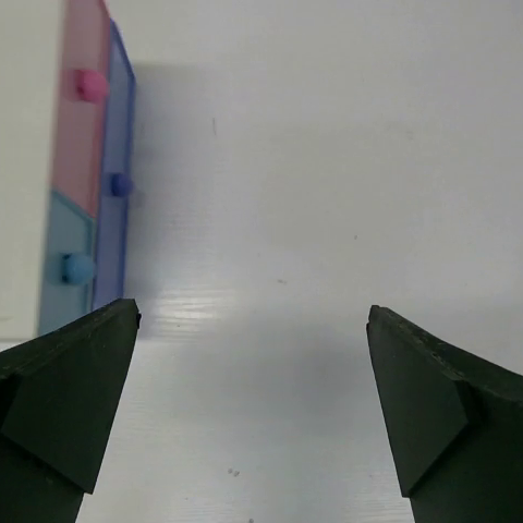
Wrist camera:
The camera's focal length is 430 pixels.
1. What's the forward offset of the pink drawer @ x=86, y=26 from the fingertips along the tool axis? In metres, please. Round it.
about 0.19 metres
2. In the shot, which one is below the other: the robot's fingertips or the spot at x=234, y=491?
the spot at x=234, y=491
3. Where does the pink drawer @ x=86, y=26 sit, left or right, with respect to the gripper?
left
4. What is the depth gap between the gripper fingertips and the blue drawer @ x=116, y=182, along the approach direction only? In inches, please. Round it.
about 6 inches
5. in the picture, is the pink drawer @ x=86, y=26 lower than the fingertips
no
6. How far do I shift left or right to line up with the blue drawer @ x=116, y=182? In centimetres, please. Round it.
11 centimetres to the left
